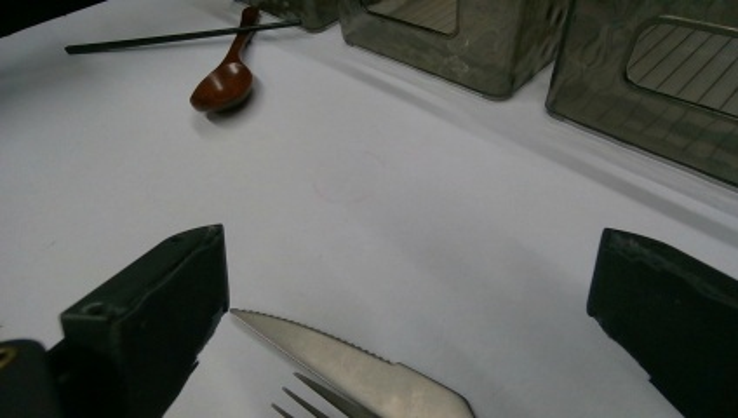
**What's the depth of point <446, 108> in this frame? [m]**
0.227 m

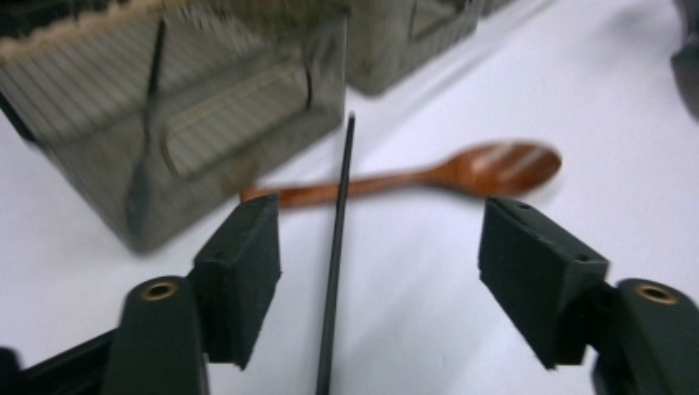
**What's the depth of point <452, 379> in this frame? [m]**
0.155 m

